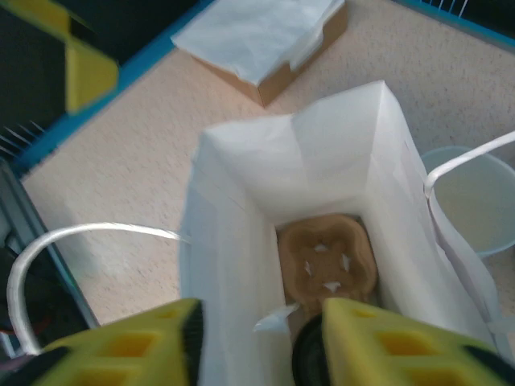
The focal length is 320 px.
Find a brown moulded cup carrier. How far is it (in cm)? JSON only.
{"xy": [326, 261], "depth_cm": 40.2}
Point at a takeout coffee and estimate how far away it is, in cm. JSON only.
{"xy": [308, 364], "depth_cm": 25.7}
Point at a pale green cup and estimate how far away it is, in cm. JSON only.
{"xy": [475, 202], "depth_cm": 24.4}
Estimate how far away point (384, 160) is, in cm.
22.2
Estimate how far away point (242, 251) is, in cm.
25.9
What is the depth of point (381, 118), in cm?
18.5
